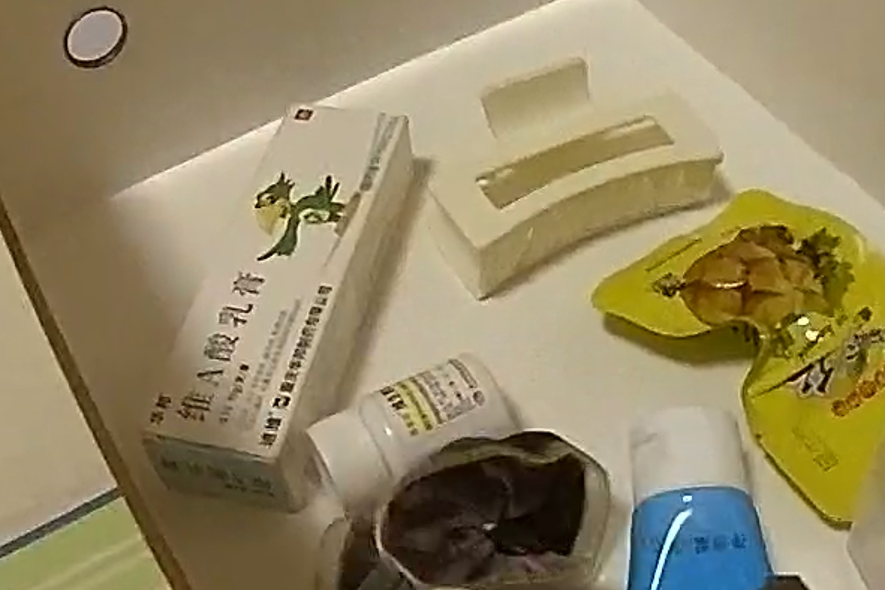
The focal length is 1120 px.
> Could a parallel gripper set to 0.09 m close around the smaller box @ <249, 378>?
yes
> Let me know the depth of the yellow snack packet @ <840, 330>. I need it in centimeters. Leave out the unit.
29.9
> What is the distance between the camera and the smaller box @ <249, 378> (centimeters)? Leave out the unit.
26.4
